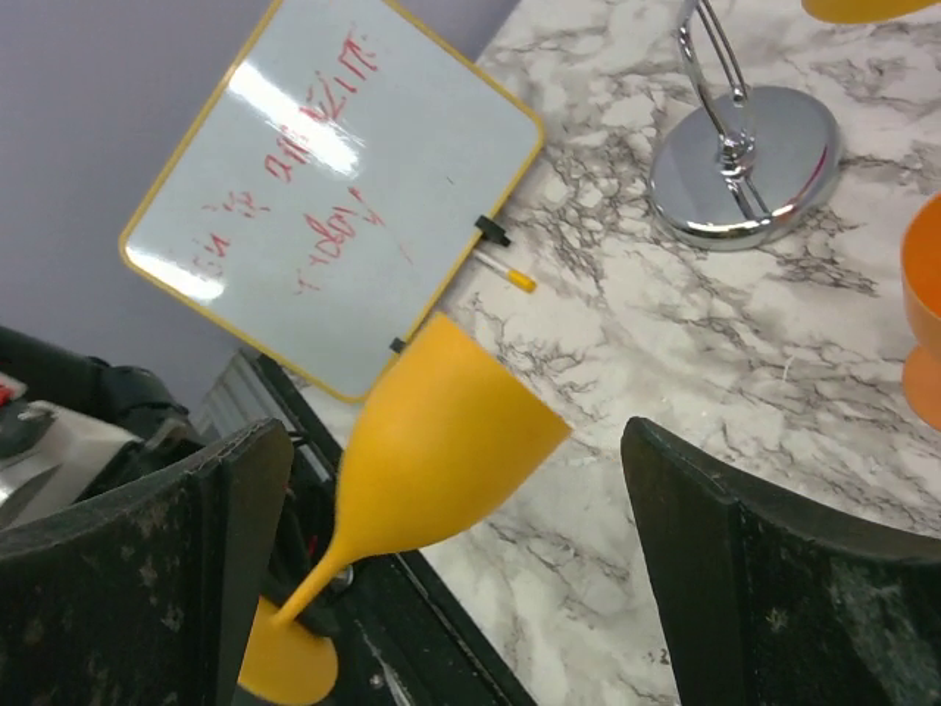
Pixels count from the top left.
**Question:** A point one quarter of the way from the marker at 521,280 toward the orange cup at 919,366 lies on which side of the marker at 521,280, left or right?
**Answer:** right

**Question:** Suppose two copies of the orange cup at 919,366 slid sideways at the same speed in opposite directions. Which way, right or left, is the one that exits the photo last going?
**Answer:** left

